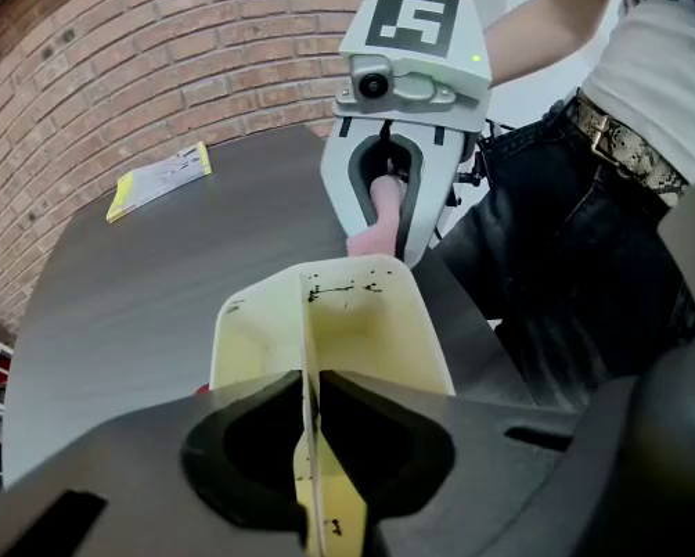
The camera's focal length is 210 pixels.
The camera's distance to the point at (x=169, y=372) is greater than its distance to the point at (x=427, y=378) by 0.050 m.
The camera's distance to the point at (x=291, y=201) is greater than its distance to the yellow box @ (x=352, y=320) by 0.160 m.
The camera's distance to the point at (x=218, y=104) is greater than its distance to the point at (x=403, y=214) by 0.237 m.
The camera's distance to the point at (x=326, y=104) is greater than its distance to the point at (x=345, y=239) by 0.226 m.
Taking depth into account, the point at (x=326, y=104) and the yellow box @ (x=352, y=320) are 0.636 m apart.
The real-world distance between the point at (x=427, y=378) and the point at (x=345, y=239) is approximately 0.193 m.
